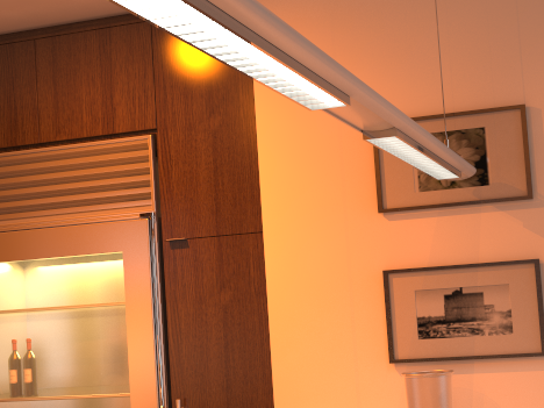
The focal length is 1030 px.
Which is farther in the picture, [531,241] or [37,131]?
[37,131]

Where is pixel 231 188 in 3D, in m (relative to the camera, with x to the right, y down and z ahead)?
(-0.14, -0.05, 3.57)

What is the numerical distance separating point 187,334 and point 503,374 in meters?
1.10

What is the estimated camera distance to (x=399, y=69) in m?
3.37

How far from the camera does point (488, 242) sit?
3.23 metres

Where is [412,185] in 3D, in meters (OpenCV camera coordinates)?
(0.45, -0.06, 3.31)

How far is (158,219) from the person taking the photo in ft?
12.2

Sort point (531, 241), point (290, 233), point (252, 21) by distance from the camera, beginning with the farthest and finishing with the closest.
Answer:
point (290, 233) → point (531, 241) → point (252, 21)

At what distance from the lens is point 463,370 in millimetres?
3230

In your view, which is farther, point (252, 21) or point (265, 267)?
point (265, 267)

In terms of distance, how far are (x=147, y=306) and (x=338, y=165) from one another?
84 centimetres

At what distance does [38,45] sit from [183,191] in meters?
0.81

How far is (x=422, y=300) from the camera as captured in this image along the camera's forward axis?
3273 millimetres

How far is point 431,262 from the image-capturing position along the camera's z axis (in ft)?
10.8

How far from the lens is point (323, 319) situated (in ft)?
11.1

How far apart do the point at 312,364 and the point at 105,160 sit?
1.06 metres

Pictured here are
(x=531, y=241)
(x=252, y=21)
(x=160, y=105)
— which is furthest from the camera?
(x=160, y=105)

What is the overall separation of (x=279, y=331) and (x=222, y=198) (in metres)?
0.51

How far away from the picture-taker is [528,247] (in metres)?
3.19

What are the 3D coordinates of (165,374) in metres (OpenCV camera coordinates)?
(-0.37, 0.60, 3.61)

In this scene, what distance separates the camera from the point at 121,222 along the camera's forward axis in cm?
368

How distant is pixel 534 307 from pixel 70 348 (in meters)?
1.65
